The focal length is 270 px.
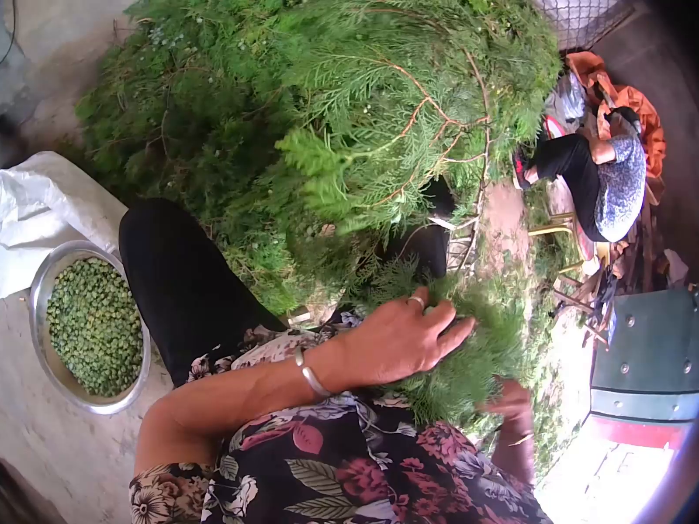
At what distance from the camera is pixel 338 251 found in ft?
1.357

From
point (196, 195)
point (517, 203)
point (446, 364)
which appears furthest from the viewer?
point (517, 203)

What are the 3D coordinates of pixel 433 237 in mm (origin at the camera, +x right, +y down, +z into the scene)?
(126, -35, 389)

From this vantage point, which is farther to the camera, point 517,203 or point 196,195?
point 517,203

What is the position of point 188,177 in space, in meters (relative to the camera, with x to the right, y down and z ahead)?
(-0.442, -0.233, 0.623)

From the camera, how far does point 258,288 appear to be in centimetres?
69.2

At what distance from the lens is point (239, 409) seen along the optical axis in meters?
0.208

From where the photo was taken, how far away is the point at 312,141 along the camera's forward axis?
15.8 centimetres

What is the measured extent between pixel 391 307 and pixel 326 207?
12.5cm

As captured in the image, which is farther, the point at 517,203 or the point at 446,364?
the point at 517,203

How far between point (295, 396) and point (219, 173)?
572mm

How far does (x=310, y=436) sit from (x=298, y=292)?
1.865 ft

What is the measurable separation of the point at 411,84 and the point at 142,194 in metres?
0.785

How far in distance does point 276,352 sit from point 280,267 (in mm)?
425

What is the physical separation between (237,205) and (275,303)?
27.9 cm

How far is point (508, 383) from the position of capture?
0.871ft

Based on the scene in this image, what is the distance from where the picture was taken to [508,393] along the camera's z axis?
260 millimetres

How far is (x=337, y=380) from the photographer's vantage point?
234 millimetres

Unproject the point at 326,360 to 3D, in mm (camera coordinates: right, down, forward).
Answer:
(-20, 93, 241)

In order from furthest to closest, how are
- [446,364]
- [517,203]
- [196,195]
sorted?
[517,203] > [196,195] > [446,364]

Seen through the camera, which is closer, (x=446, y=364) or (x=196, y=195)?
(x=446, y=364)

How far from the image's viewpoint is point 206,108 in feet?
1.884

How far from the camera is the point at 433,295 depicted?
304 mm
